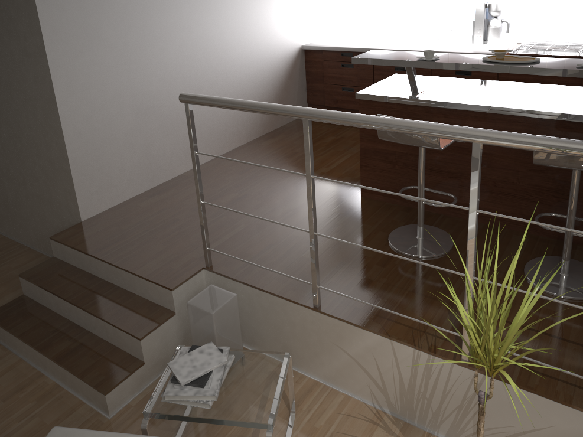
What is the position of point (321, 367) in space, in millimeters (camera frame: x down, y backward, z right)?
(772, -2884, 156)

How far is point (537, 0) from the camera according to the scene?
15.1 ft

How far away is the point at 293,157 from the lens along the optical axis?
465cm

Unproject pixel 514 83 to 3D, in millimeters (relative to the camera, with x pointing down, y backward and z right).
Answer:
(-923, -3460, 1541)

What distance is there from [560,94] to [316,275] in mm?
1932

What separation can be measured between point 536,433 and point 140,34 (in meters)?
3.44

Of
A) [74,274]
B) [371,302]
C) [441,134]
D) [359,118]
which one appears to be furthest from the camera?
[74,274]

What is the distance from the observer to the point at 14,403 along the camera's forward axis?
2.94 metres

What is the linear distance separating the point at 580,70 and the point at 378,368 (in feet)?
5.87

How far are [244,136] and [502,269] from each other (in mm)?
2886

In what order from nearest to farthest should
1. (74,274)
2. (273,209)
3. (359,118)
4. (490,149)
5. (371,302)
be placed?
(359,118) < (371,302) < (490,149) < (74,274) < (273,209)

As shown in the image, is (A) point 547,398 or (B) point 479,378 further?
(B) point 479,378

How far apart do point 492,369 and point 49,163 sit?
330 cm

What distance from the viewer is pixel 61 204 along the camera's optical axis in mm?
3852

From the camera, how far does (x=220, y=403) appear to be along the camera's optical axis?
90.8 inches

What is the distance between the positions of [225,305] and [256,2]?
3.18m

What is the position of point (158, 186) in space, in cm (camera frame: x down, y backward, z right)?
(-26, -425, -109)

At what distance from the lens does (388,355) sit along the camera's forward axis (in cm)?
256

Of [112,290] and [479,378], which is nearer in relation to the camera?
[479,378]

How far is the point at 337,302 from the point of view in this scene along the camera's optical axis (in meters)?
2.77

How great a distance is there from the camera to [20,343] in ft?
10.4

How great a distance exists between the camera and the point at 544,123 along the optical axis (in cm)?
290

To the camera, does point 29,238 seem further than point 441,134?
Yes
